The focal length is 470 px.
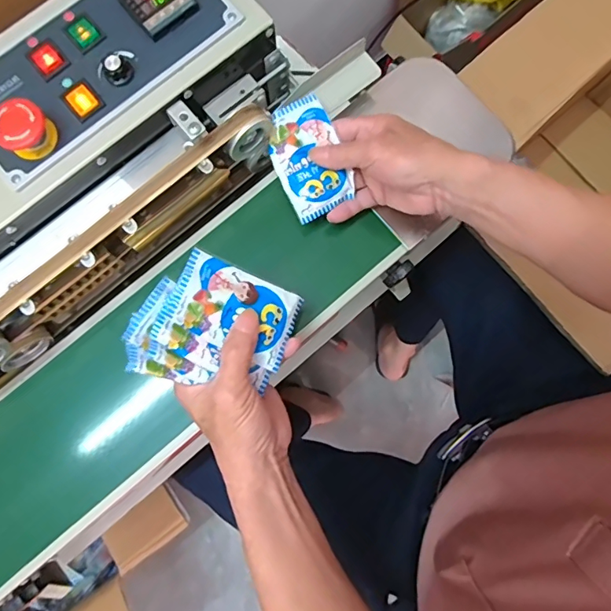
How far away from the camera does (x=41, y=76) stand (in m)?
0.37

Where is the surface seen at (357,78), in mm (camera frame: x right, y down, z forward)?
(52, -230, 467)

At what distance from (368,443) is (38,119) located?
91.3 centimetres

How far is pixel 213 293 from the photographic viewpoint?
36.3cm

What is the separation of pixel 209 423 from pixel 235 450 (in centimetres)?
2.8

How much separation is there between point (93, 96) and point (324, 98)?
224 millimetres

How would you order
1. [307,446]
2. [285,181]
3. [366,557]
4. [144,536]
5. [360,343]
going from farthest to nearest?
[360,343], [144,536], [307,446], [366,557], [285,181]

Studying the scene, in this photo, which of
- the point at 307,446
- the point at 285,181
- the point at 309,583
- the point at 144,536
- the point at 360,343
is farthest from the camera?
the point at 360,343

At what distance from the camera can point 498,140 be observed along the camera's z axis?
48.0cm

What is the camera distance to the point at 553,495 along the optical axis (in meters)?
0.33

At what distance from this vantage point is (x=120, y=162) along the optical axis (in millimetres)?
386

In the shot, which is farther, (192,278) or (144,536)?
(144,536)

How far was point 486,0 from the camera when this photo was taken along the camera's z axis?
0.96 metres

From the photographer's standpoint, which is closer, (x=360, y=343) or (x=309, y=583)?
(x=309, y=583)

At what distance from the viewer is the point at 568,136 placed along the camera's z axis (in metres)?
0.86

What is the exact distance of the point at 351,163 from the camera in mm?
420

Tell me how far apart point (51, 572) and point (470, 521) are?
1.505ft

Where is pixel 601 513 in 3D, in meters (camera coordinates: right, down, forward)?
(0.168, 0.117, 0.279)

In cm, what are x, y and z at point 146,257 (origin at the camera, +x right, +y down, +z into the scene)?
(-16.0, -4.9, 47.4)

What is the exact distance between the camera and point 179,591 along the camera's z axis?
104.2 cm

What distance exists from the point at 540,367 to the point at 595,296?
0.742 ft

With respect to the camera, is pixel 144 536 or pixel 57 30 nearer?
pixel 57 30

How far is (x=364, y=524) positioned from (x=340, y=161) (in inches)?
16.16
